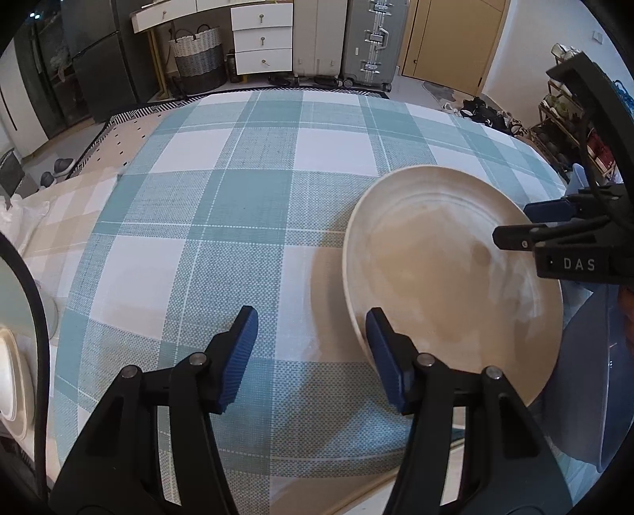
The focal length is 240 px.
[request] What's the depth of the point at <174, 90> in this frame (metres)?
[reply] The point at <174, 90> has a depth from the camera of 1.557m.
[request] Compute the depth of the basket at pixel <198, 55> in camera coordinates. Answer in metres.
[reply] The basket at pixel <198, 55> appears at a camera distance of 1.281m.
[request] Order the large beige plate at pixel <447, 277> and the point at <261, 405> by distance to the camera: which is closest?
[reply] Looking at the large beige plate at pixel <447, 277> and the point at <261, 405>, what sits nearer the lens is the point at <261, 405>.
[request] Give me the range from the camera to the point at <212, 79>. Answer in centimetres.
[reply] Looking through the camera, the point at <212, 79> is about 151.9cm away.
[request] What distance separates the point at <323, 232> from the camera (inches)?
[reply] Seen from the camera, the point at <323, 232> lies at a depth of 8.2in.
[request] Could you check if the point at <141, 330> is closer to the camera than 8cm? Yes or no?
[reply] no
